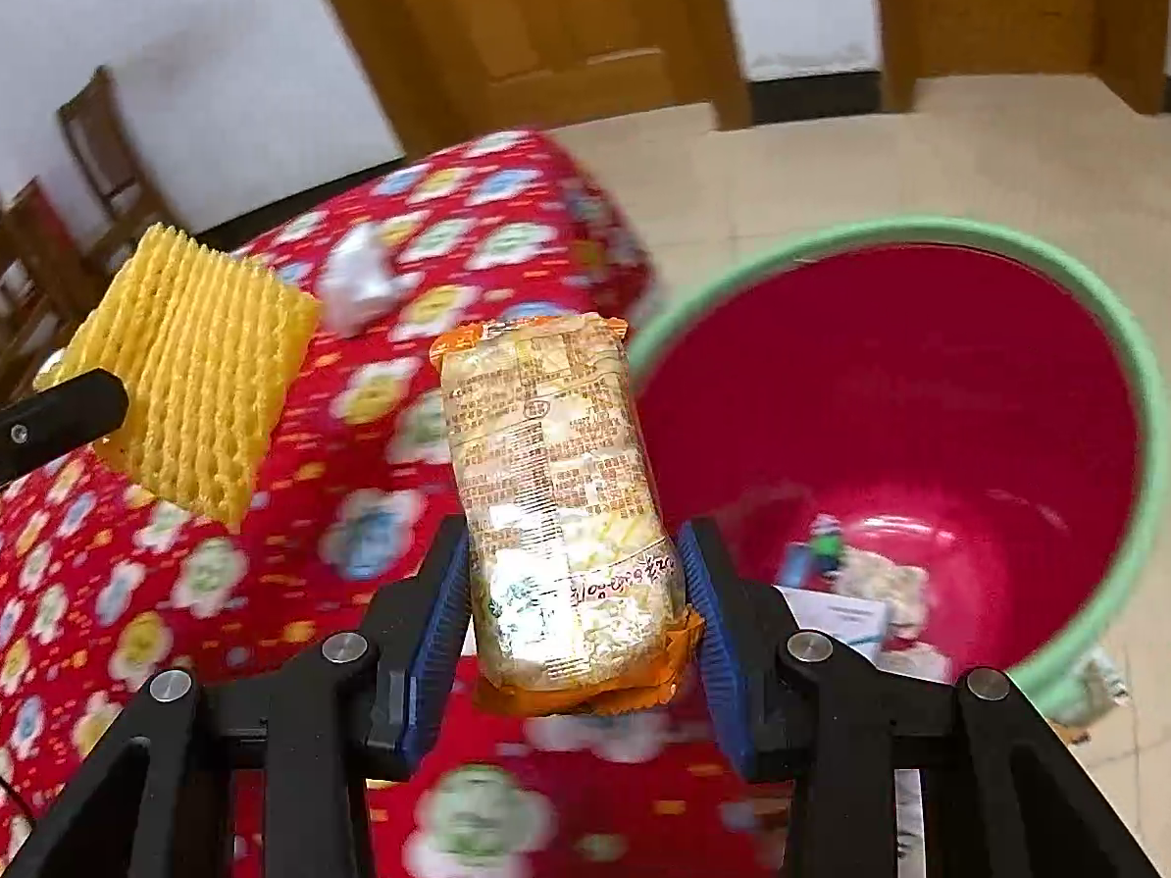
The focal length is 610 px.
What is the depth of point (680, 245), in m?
1.206
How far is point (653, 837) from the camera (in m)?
0.113
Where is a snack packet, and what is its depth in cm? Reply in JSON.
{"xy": [584, 622], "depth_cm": 10.0}
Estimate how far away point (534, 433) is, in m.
0.124
